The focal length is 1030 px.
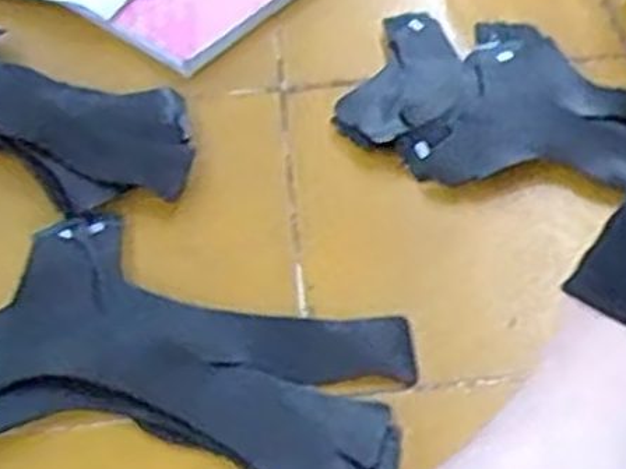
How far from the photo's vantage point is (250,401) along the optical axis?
1.458 feet

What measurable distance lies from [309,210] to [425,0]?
0.193 meters

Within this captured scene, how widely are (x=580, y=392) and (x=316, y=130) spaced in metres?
0.275

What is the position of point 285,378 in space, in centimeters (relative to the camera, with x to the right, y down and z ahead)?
(-1.2, 6.3, 45.2)

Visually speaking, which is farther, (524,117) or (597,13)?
(597,13)

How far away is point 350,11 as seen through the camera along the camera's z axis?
0.625m

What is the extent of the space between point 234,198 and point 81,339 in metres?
0.106

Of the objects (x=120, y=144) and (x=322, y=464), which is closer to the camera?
(x=322, y=464)

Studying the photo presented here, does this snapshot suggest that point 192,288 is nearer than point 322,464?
No

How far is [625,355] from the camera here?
0.309m

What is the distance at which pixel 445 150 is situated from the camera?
20.59 inches

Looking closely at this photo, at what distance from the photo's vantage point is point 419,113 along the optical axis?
0.538 m

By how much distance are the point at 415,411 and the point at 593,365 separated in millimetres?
142

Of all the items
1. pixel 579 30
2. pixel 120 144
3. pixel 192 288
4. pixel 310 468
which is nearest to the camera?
pixel 310 468

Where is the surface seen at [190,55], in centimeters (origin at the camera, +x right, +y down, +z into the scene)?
(-6.8, -10.0, 57.8)

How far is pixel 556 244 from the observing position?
49.7 cm

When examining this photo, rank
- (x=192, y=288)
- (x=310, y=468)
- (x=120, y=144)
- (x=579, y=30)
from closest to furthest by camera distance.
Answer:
(x=310, y=468) → (x=192, y=288) → (x=120, y=144) → (x=579, y=30)

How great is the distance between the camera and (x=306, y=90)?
571mm

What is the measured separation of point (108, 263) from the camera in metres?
0.491

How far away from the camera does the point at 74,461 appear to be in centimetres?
43.9

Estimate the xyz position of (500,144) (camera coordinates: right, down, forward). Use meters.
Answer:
(0.095, -0.046, 0.522)

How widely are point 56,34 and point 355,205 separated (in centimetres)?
22.2

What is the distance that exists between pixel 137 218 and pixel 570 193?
8.47 inches
